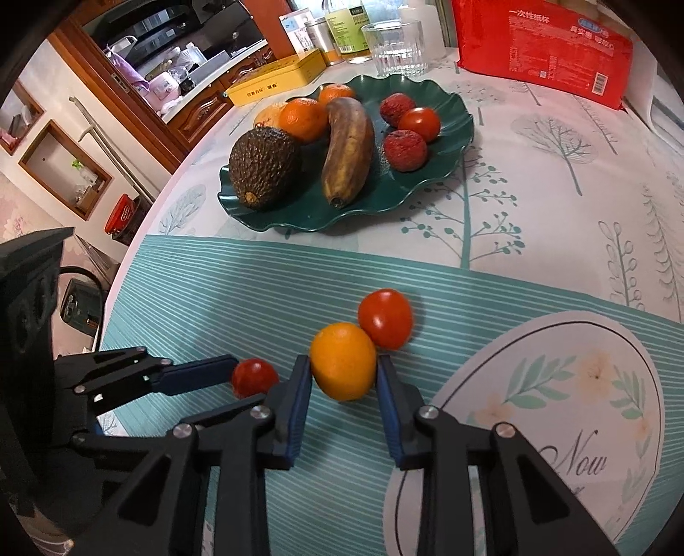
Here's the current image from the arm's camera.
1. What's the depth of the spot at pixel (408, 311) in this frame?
It's about 12 cm away.
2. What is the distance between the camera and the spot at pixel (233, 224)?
It's roughly 22 cm from the lens.
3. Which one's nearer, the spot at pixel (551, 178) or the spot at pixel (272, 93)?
The spot at pixel (551, 178) is nearer.
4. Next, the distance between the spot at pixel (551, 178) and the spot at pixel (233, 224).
It's about 28 cm.
